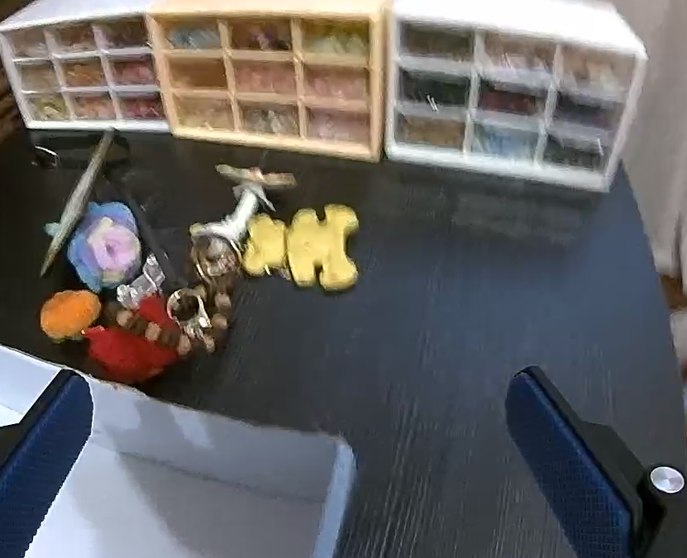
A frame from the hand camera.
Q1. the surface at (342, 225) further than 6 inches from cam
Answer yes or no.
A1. Yes

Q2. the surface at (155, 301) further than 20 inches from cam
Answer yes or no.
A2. No

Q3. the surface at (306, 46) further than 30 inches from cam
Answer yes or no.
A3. No

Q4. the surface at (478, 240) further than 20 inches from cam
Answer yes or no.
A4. No

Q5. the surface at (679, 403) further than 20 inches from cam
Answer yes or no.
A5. No

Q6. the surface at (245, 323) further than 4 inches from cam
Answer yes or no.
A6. Yes

